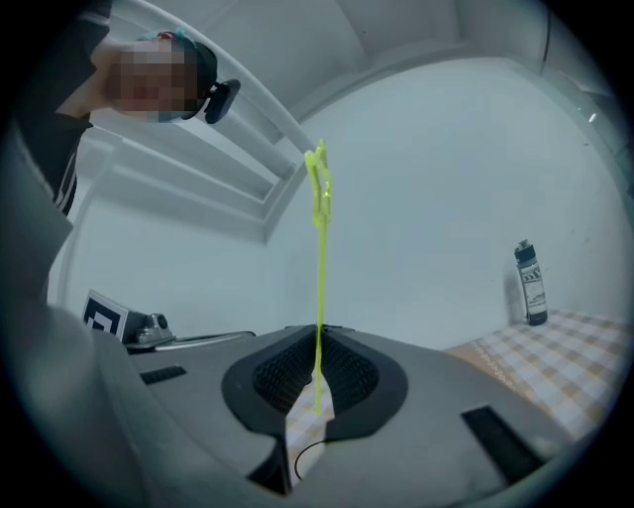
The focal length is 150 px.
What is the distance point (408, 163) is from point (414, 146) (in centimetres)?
11.1

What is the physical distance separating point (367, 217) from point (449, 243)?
0.341m

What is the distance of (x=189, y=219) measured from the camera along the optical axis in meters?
0.607

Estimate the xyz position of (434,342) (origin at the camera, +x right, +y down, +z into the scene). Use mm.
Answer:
(412, 322, 400)

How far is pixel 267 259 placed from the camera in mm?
913

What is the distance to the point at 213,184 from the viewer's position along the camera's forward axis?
772mm

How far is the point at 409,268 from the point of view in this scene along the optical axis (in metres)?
0.501

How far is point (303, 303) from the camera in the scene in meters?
0.716

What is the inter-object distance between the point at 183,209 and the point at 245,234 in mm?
371

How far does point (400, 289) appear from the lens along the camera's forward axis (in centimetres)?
50.4

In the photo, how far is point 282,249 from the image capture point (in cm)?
85.6

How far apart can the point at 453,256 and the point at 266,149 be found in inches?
40.72

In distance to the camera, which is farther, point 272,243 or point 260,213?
point 260,213

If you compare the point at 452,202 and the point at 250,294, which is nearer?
the point at 452,202

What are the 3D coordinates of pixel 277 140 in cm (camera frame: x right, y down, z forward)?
(-36.5, -102.3, 117.4)

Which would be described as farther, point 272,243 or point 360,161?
point 272,243

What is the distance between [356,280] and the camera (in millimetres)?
601
